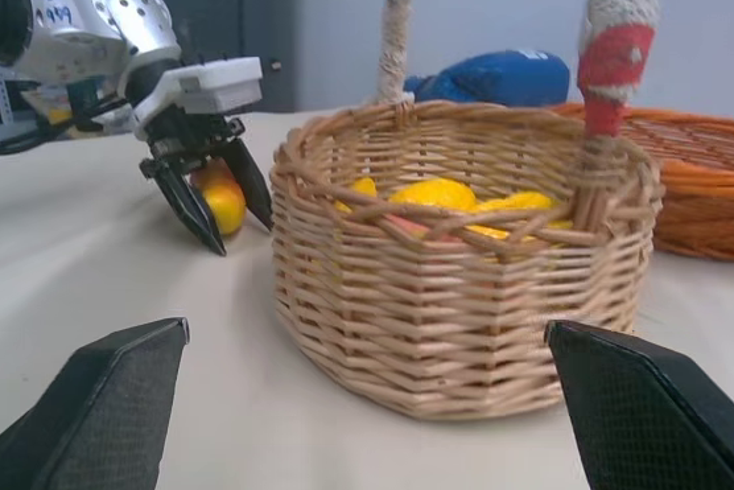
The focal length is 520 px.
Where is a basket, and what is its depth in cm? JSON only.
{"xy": [425, 324], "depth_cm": 21.0}
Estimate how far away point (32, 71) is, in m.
0.341
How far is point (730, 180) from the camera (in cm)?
34.0
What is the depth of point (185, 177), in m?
0.368
